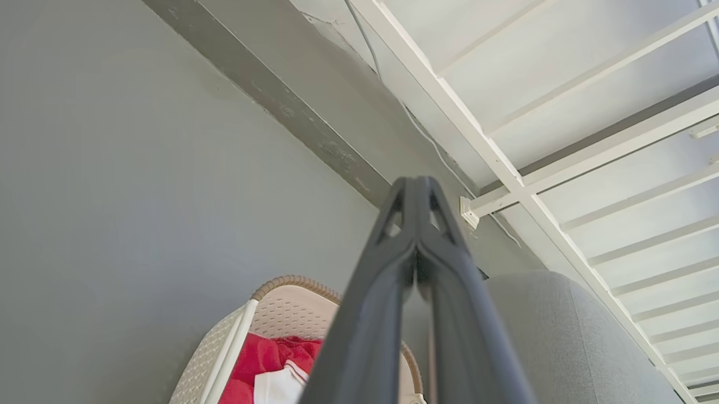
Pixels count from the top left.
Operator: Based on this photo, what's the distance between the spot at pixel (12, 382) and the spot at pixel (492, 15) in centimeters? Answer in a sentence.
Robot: I'd say 101.0 cm.
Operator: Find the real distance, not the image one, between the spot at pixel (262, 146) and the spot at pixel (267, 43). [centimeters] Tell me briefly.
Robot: Somewhere around 19.1 cm.
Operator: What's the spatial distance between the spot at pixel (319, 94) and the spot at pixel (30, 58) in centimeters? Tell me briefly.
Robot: Close to 42.3 cm.
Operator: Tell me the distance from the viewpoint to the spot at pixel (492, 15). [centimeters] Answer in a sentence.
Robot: That's 86.4 cm.
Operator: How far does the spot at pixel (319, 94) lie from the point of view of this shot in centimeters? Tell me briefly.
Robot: Approximately 74.7 cm.
